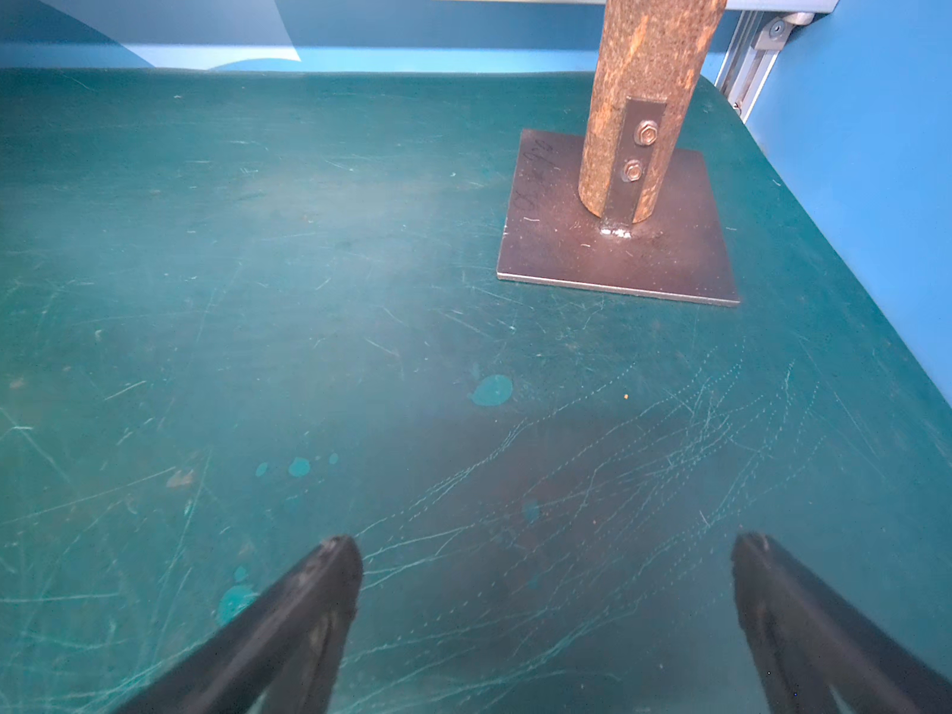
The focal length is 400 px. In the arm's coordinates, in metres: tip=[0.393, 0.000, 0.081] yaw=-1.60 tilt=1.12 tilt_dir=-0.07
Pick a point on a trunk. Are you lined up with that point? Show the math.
Trunk: pixel (639, 105)
Going straight down, the gripper lands at: (521, 605)
Gap right in the image ≈ 0.047 m
Gap up in the image ≈ 0.186 m
Image right, in the arm's axes = (cos(yaw), sin(yaw)) = (cos(-1.60), sin(-1.60)) = (-0.029, -1.000)
Image up, in the arm's axes = (-sin(yaw), cos(yaw)) = (1.000, -0.029)
Move = gap right * image right + gap up * image up = 0.047 * (-0.029, -1.000) + 0.186 * (1.000, -0.029) = (0.185, -0.052) m
Target = tip + move = (0.393, 0.000) + (0.185, -0.052) = (0.578, -0.052) m
Distance to move = sqrt(0.185^2 + (-0.052)^2) = 0.192 m
Lined up (within 0.02 m)? 0.192 >= 0.02, so no
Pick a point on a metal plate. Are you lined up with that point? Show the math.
Metal plate: pixel (559, 254)
Going straight down, the gripper lands at: (521, 605)
Gap right in the image ≈ 0.017 m
Gap up in the image ≈ 0.175 m
Image right, in the arm's axes = (cos(yaw), sin(yaw)) = (cos(-1.60), sin(-1.60)) = (-0.029, -1.000)
Image up, in the arm's axes = (-sin(yaw), cos(yaw)) = (1.000, -0.029)
Move = gap right * image right + gap up * image up = 0.017 * (-0.029, -1.000) + 0.175 * (1.000, -0.029) = (0.175, -0.022) m
Target = tip + move = (0.393, 0.000) + (0.175, -0.022) = (0.568, -0.022) m
Distance to move = sqrt(0.175^2 + (-0.022)^2) = 0.176 m
Lined up (within 0.02 m)? 0.176 >= 0.02, so no
